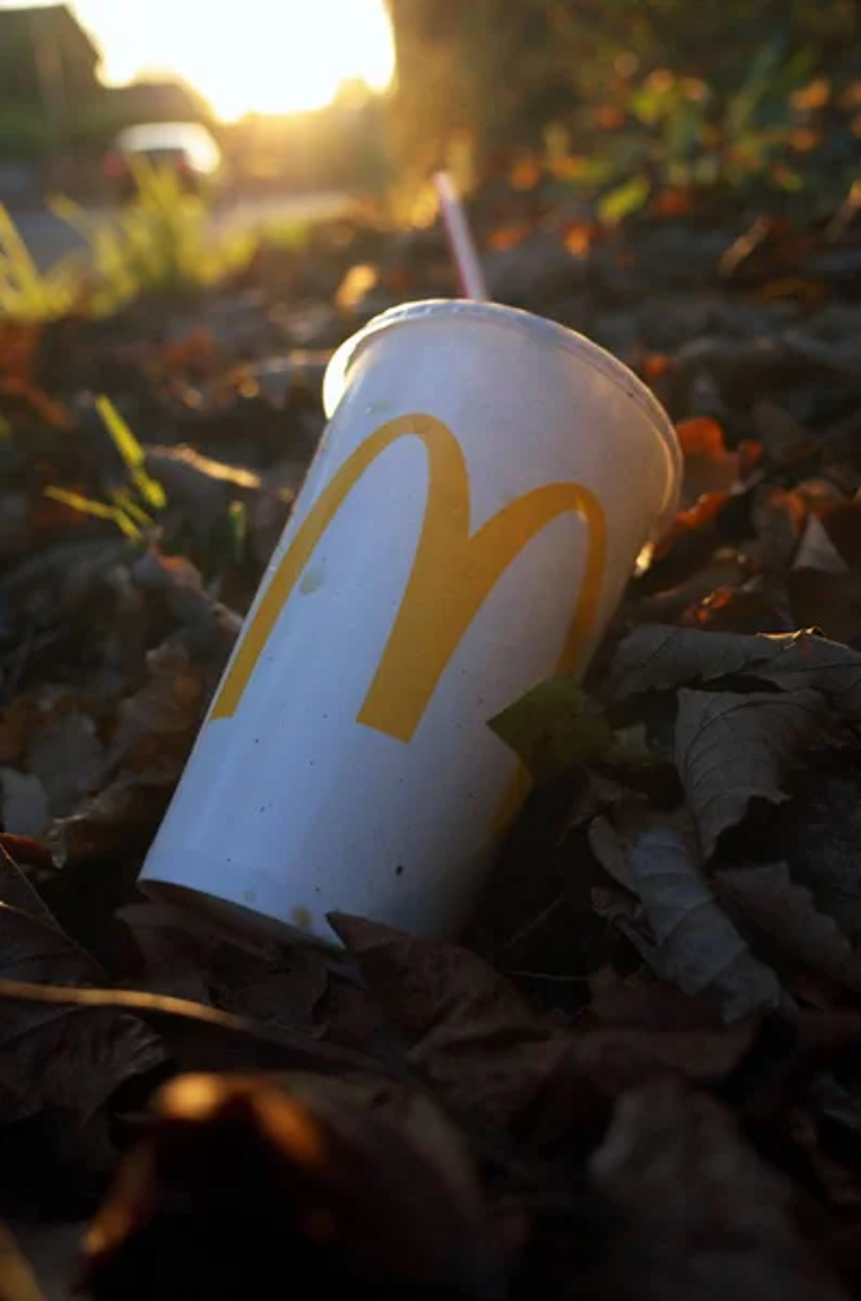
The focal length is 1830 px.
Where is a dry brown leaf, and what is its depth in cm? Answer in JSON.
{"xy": [458, 1018], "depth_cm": 33.9}
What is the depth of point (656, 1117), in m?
0.288
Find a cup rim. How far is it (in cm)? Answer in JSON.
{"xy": [532, 330], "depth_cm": 39.6}
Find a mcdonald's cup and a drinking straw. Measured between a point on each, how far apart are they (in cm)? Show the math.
Mcdonald's cup: at (415, 619), depth ≈ 37.8 cm
Drinking straw: at (460, 239), depth ≈ 48.8 cm
Difference in the image plane ≈ 10.4 cm
Depth difference = 48.8 − 37.8 = 11.0 cm
Distance = √(difference in the image plane² + depth difference²) = √(10.4² + 11.0²) = 15.1 cm
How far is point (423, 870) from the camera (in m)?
0.377
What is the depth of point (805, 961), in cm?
33.5
